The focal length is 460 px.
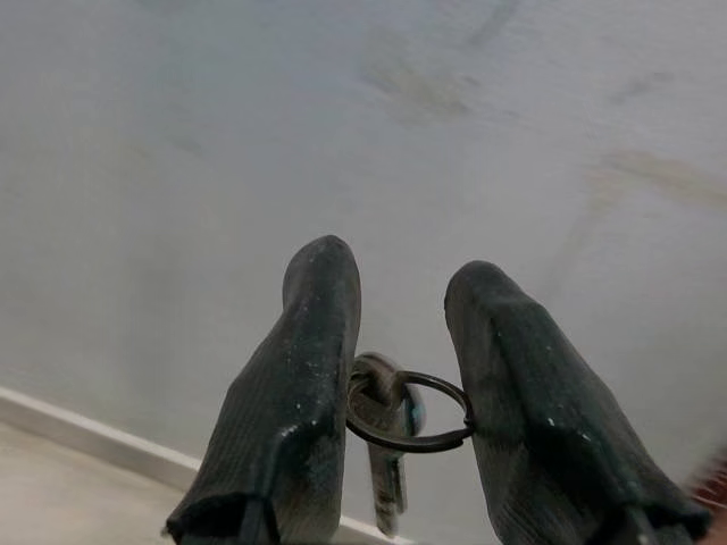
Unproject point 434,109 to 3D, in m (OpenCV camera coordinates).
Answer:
(0.071, -0.163, 0.484)

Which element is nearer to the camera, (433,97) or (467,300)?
(467,300)

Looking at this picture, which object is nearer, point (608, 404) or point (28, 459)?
point (608, 404)

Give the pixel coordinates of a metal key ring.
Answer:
(409,411)

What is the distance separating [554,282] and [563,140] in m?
0.17

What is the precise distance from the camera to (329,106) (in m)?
0.50

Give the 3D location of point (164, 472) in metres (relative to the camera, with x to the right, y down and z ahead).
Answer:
(-0.360, 0.369, 0.813)

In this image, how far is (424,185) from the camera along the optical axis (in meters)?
0.52

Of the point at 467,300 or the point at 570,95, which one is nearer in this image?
the point at 467,300

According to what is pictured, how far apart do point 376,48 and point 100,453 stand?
0.82 m

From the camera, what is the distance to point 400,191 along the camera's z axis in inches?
20.70

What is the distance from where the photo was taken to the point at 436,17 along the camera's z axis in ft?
1.47

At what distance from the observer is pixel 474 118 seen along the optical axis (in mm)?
482

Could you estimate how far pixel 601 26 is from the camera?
0.43 metres

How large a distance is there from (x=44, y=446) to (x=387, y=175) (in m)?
0.80

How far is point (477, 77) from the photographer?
1.527 ft

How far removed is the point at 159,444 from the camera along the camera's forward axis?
0.79 m

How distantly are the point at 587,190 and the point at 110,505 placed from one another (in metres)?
0.92
